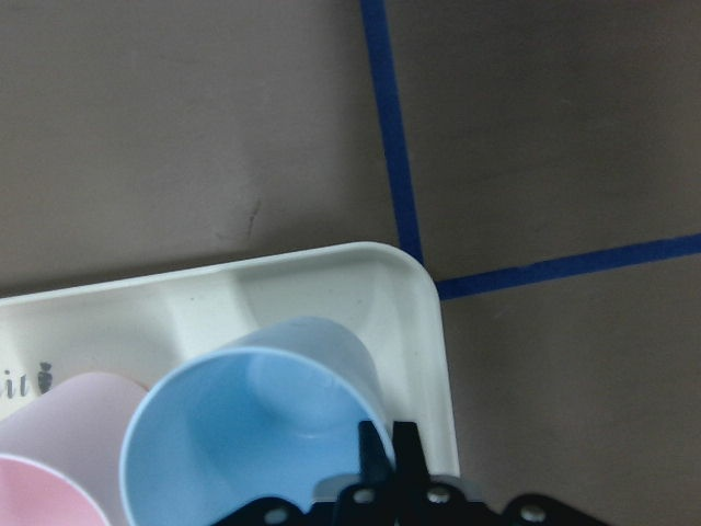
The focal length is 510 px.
How far away does the point at (274, 50) sit from the point where this was shot?
Answer:
21.7 centimetres
How far is the point at (14, 32) to the point at (354, 278)?
Answer:
17.9 centimetres
What's farther from the viewpoint: the point at (14, 32) or the point at (72, 466)?
Answer:
the point at (14, 32)
What's the z-distance of the point at (387, 340) from the camera?
Answer:
24.8 centimetres
